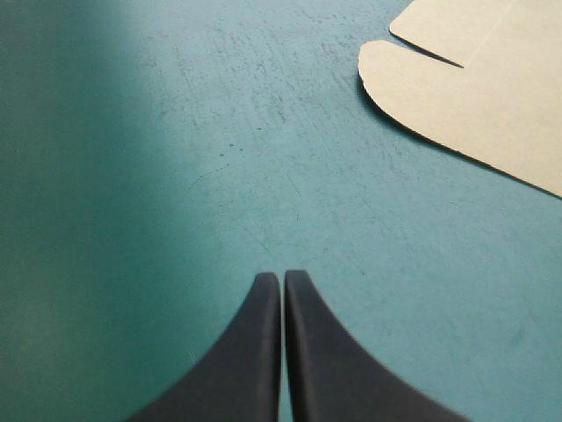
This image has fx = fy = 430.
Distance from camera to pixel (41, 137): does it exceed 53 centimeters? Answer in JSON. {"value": false}
